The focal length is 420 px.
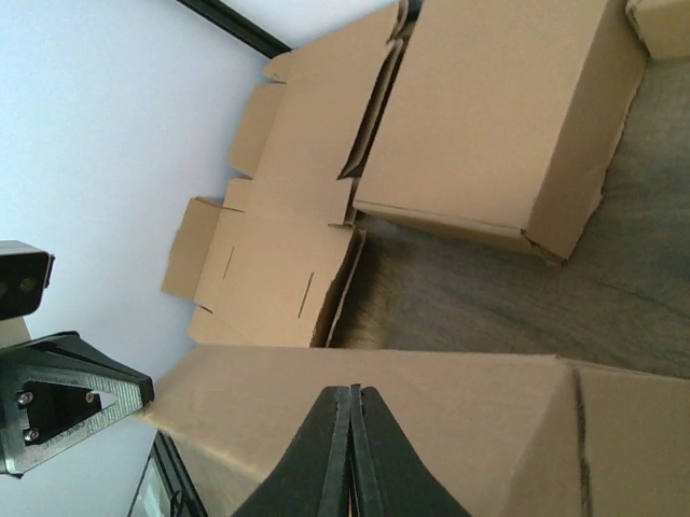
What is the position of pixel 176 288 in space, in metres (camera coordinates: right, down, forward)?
(-0.300, 0.054, 0.756)

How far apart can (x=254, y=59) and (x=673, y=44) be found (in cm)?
66.5

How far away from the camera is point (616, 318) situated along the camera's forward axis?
265 millimetres

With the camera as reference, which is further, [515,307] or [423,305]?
[423,305]

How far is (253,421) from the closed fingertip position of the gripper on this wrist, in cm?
9.1

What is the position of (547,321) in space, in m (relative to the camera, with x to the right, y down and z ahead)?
(0.145, 0.045, 0.297)

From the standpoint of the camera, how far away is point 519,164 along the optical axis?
0.276 m

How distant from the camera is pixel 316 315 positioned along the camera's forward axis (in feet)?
1.642

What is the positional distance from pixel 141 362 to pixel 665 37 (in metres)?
0.829

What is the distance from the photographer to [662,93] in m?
0.277

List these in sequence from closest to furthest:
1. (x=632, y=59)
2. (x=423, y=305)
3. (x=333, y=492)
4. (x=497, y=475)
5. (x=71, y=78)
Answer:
(x=333, y=492) → (x=497, y=475) → (x=632, y=59) → (x=423, y=305) → (x=71, y=78)

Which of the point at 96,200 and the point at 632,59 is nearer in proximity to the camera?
the point at 632,59

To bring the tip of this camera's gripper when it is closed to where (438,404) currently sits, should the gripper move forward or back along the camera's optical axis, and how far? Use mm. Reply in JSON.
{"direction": "forward", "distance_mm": 28}

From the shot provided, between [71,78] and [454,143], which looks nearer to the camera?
[454,143]

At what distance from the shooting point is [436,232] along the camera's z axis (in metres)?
0.377

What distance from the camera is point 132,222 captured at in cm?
70.9

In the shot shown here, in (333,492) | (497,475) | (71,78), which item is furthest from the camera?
(71,78)

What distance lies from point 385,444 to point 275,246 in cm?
56.2

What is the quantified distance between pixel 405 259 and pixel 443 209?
10.9cm

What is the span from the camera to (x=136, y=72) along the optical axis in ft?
2.186

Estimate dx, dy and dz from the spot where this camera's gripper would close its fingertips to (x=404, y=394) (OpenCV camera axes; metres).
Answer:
(0.018, 0.009, 0.040)

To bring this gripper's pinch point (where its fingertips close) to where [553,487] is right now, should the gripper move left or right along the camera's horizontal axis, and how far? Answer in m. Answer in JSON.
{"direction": "right", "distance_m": 0.047}

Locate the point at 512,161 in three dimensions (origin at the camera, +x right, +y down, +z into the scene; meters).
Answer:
(0.114, -0.065, 0.281)

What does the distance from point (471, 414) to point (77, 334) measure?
0.889 feet

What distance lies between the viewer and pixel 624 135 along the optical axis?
0.289 m

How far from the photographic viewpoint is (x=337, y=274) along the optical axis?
0.421 meters

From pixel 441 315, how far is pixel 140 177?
0.572 metres
